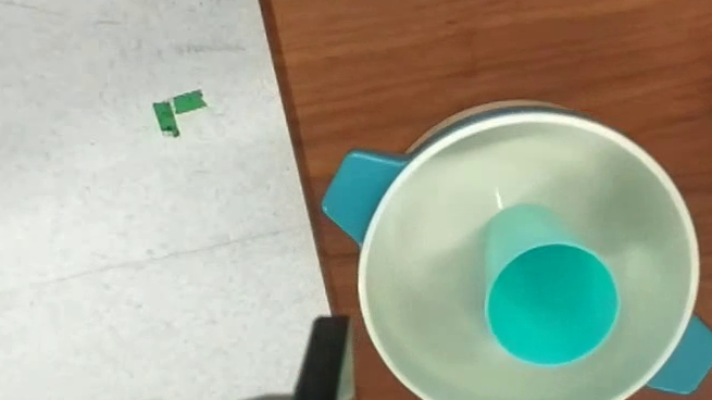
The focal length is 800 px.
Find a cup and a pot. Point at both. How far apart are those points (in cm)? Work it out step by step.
Cup: at (554, 300), depth ≈ 29.3 cm
Pot: at (425, 300), depth ≈ 34.8 cm
Offset in the image plane ≈ 4.8 cm
Depth offset = 34.8 - 29.3 = 5.5 cm
Total distance = sqrt(offset in the image plane^2 + depth offset^2) = sqrt(4.8^2 + 5.5^2) = 7.3 cm
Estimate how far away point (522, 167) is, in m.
0.340
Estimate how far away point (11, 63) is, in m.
1.061
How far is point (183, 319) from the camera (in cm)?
117.1
